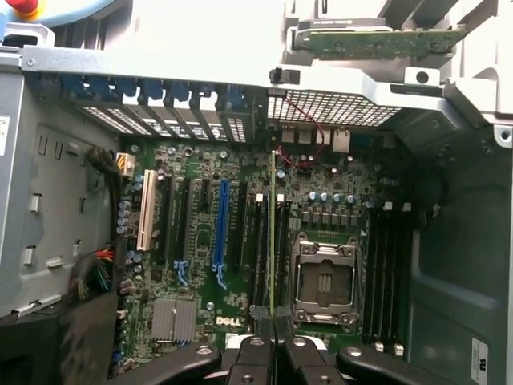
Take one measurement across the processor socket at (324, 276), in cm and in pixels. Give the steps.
Actual size ≈ 8.3 cm
Opposite edges: (323, 322), (326, 244)
Apparent size = √((326 - 323)² + (322 - 244)²) = 78 px
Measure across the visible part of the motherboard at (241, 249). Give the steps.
Actual size ≈ 26.1 cm
Opposite edges: (127, 251), (368, 248)
Apparent size = √((368 - 127)² + (251 - 248)²) = 241 px
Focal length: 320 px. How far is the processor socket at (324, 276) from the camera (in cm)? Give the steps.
Depth = focal length × actual size / apparent size = 320 × 8.3 / 78 = 34.1 cm
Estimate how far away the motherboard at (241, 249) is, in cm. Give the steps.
Depth = focal length × actual size / apparent size = 320 × 26.1 / 241 = 34.7 cm
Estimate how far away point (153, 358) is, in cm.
33.8
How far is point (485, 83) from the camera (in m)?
0.205
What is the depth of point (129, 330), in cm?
34.0
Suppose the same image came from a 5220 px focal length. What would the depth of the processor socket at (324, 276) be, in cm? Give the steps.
Depth = focal length × actual size / apparent size = 5220 × 8.3 / 78 = 555.5 cm
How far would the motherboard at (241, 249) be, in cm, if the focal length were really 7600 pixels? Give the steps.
Depth = focal length × actual size / apparent size = 7600 × 26.1 / 241 = 823.1 cm
